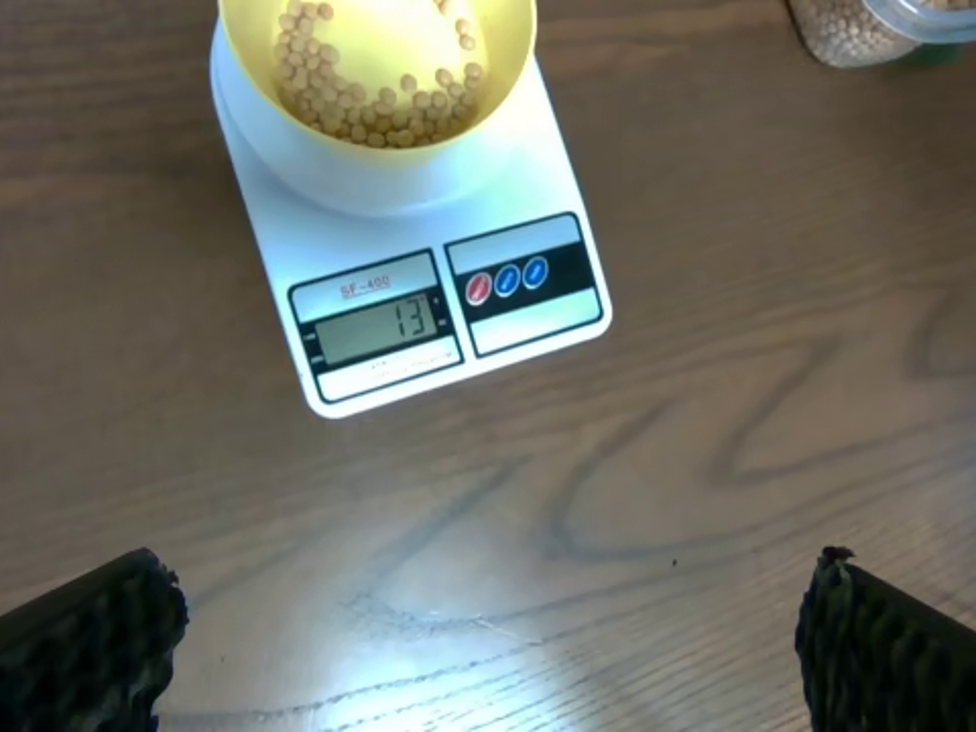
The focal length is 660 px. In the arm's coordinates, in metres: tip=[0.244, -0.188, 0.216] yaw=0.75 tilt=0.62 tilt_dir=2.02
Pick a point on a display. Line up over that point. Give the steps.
Display: at (358, 334)
Going straight down, the gripper lands at: (394, 498)
Gap right in the image: about -0.020 m
Gap up in the image: about 0.074 m
Image right, in the arm's axes = (cos(yaw), sin(yaw)) = (cos(0.75), sin(0.75)) = (0.732, 0.682)
Image up, in the arm's axes = (-sin(yaw), cos(yaw)) = (-0.682, 0.732)
Move = gap right * image right + gap up * image up = -0.020 * (0.732, 0.682) + 0.074 * (-0.682, 0.732) = (-0.065, 0.041) m
Goal = tip + move = (0.244, -0.188) + (-0.065, 0.041) = (0.179, -0.147) m
Length of the move = sqrt((-0.065)^2 + 0.041^2) = 0.077 m
Already lined up (within 0.02 m)? 0.077 >= 0.02, so no
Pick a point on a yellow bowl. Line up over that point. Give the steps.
Yellow bowl: at (377, 57)
Going straight down, the gripper lands at: (394, 498)
Gap right in the image: about -0.016 m
Gap up in the image: about 0.193 m
Image right, in the arm's axes = (cos(yaw), sin(yaw)) = (cos(0.75), sin(0.75)) = (0.732, 0.682)
Image up, in the arm's axes = (-sin(yaw), cos(yaw)) = (-0.682, 0.732)
Move = gap right * image right + gap up * image up = -0.016 * (0.732, 0.682) + 0.193 * (-0.682, 0.732) = (-0.143, 0.130) m
Goal = tip + move = (0.244, -0.188) + (-0.143, 0.130) = (0.101, -0.058) m
Length of the move = sqrt((-0.143)^2 + 0.130^2) = 0.193 m
Already lined up (within 0.02 m)? 0.193 >= 0.02, so no
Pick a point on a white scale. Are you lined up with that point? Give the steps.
White scale: at (432, 293)
Going straight down, the gripper lands at: (394, 498)
Gap right in the image: about 0.013 m
Gap up in the image: about 0.095 m
Image right, in the arm's axes = (cos(yaw), sin(yaw)) = (cos(0.75), sin(0.75)) = (0.732, 0.682)
Image up, in the arm's axes = (-sin(yaw), cos(yaw)) = (-0.682, 0.732)
Move = gap right * image right + gap up * image up = 0.013 * (0.732, 0.682) + 0.095 * (-0.682, 0.732) = (-0.055, 0.078) m
Goal = tip + move = (0.244, -0.188) + (-0.055, 0.078) = (0.189, -0.110) m
Length of the move = sqrt((-0.055)^2 + 0.078^2) = 0.095 m
Lined up (within 0.02 m)? 0.095 >= 0.02, so no
